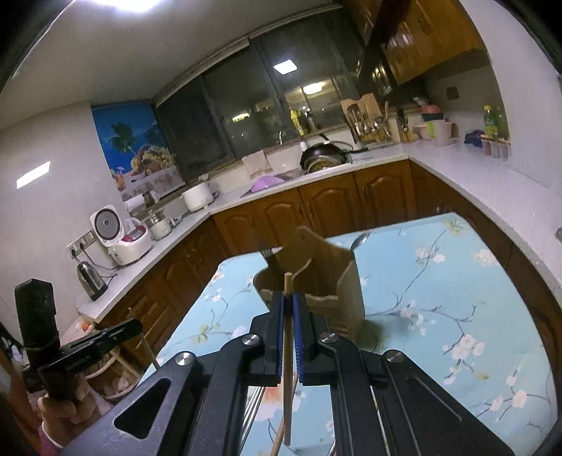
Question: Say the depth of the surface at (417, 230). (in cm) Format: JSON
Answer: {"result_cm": 48.4}

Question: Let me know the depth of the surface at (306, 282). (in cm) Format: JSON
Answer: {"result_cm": 31.4}

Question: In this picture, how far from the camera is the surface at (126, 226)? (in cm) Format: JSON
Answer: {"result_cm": 136.4}

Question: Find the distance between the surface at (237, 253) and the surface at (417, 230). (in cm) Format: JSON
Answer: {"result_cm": 141.8}

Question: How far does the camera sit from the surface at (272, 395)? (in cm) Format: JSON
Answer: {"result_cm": 27.2}

